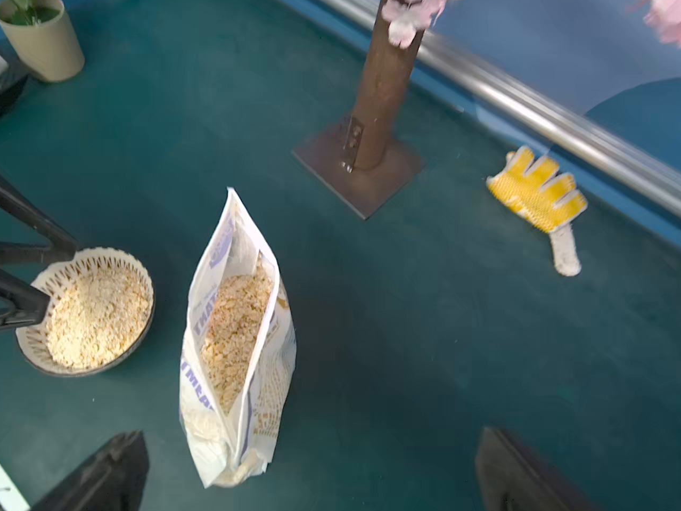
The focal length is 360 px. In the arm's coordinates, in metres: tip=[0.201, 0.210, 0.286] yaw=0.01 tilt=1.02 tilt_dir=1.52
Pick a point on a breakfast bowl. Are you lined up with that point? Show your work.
Breakfast bowl: pixel (99, 254)
Where the gripper would land if it went straight down: (269, 487)
Gap right in the picture ~ -0.185 m
Gap up in the picture ~ 0.186 m
Picture right, in the arm's axes = (cos(yaw), sin(yaw)) = (cos(0.01), sin(0.01)) = (1.000, 0.010)
Picture up, in the arm's axes = (-sin(yaw), cos(yaw)) = (-0.010, 1.000)
Move = gap right * picture right + gap up * picture up = -0.185 * (1.000, 0.010) + 0.186 * (-0.010, 1.000) = (-0.187, 0.184) m
New position = tip + move = (0.201, 0.210) + (-0.187, 0.184) = (0.014, 0.394) m
Length of the move = sqrt((-0.187)**2 + 0.184**2) = 0.262 m
Lined up (within 0.02 m)? 0.262 >= 0.02, so no
